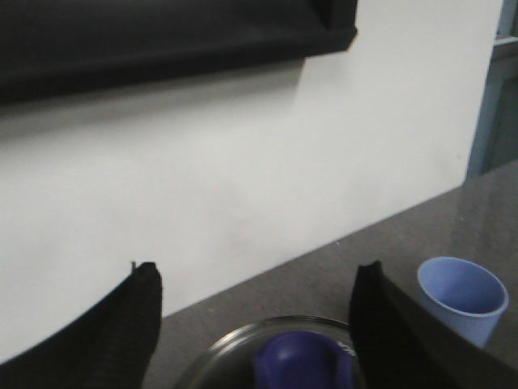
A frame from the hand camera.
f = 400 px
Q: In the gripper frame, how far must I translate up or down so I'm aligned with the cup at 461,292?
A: down: 19.1 cm
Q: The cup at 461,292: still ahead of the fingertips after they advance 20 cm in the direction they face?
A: yes
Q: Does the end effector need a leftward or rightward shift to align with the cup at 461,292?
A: right
